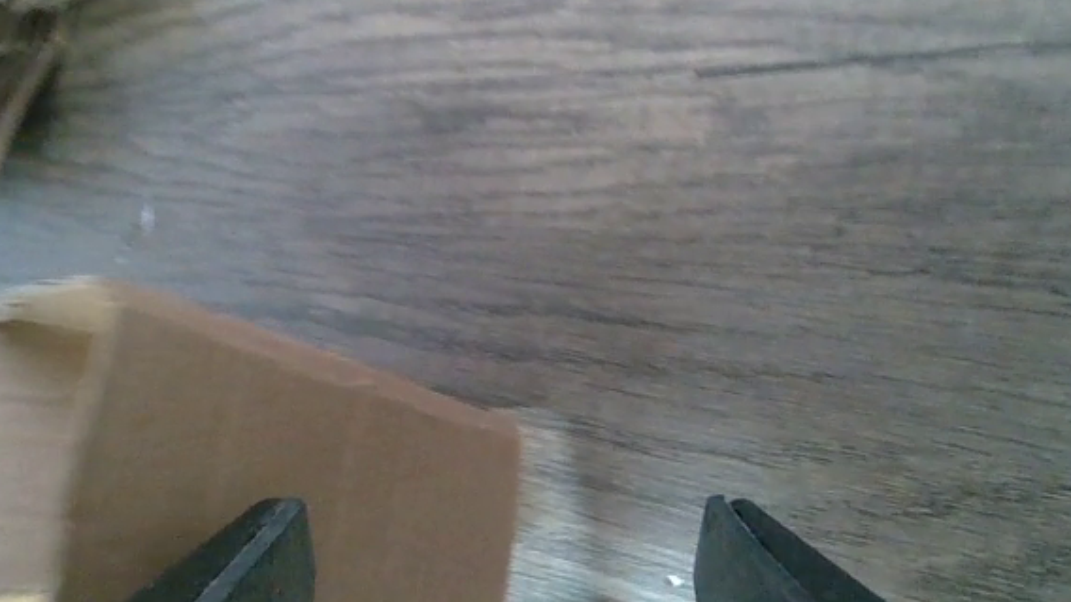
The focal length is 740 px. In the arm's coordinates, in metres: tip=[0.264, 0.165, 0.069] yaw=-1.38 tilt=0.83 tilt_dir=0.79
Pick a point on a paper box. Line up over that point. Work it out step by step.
Paper box: at (87, 427)
Where the gripper would land: (659, 510)
Error right in the image ≈ -0.030 m
Error up in the image ≈ 0.014 m
Image right, in the arm's axes = (cos(yaw), sin(yaw)) = (cos(-1.38), sin(-1.38)) = (0.190, -0.982)
Image up, in the arm's axes = (-sin(yaw), cos(yaw)) = (0.982, 0.190)
Move = error right × image right + error up × image up = -0.030 × (0.190, -0.982) + 0.014 × (0.982, 0.190) = (0.008, 0.032) m
New position = tip + move = (0.264, 0.165) + (0.008, 0.032) = (0.272, 0.197) m
Distance to move = √(0.008² + 0.032²) = 0.033 m
Lined up before the move (within 0.02 m)? 0.033 ≥ 0.02, so no
